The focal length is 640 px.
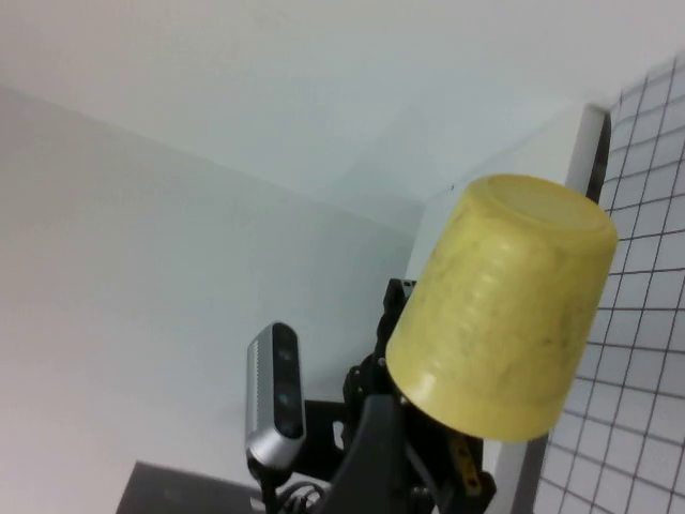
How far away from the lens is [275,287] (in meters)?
1.418

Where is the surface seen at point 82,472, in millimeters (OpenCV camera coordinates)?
(-484, 403, 1261)

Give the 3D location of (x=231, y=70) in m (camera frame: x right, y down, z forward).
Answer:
(-0.159, -0.305, 1.017)

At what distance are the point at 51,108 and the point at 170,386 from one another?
2.062ft

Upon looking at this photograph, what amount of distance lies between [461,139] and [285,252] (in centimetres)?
55.2

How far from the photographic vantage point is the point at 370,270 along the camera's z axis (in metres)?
1.483

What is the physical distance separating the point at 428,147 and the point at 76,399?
833 millimetres

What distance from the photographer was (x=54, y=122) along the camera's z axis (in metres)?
1.355

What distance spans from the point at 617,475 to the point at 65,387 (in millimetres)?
1040

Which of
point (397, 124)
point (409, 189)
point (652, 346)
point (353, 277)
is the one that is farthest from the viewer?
point (353, 277)

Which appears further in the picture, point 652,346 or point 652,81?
point 652,81

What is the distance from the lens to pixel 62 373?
4.204 ft

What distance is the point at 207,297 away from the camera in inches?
54.17

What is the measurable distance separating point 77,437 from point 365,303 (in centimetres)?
65.2

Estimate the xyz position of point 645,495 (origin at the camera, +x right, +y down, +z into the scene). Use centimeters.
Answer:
(26.6, 19.7, 55.5)

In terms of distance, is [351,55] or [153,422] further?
[153,422]

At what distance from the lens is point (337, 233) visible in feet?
4.847

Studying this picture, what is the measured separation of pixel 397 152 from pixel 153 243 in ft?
1.865

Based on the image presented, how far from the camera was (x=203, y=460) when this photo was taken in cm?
132.3

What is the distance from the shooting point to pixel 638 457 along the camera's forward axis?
0.576m

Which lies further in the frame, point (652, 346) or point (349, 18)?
point (349, 18)

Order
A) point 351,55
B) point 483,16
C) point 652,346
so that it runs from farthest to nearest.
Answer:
point 351,55 → point 483,16 → point 652,346

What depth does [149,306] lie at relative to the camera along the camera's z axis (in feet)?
4.404
